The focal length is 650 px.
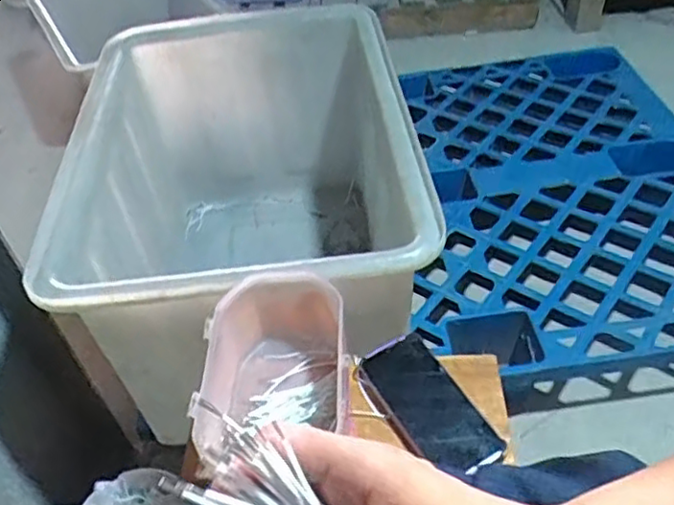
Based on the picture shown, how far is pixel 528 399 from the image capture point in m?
1.166

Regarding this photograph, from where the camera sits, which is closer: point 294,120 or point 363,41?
point 363,41

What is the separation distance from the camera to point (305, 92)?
3.961ft

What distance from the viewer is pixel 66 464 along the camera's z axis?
40.39 inches

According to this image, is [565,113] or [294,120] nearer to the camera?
[294,120]

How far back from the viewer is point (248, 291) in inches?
28.12

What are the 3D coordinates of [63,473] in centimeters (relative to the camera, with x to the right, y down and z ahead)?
(-42.0, 34.0, 102.1)

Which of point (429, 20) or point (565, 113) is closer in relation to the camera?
point (565, 113)

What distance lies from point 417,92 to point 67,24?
3.325 feet

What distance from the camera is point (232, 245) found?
1301mm

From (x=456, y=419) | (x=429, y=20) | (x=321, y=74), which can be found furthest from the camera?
(x=429, y=20)

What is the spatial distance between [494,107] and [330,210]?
1.632 ft

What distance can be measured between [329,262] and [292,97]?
593 millimetres

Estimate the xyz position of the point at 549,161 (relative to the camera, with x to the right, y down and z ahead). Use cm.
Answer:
(46.2, -19.8, 140.8)

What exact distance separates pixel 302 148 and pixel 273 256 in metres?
0.224

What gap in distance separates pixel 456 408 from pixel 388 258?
17.8cm

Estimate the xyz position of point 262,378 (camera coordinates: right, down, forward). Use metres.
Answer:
(-0.083, 0.140, 0.734)

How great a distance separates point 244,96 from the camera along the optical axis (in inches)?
49.43

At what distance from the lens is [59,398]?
1015mm

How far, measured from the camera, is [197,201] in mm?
1433

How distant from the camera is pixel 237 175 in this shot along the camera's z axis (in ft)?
4.613

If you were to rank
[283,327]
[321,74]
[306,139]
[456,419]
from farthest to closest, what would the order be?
[306,139] > [321,74] > [283,327] > [456,419]

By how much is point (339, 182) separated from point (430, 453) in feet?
2.526
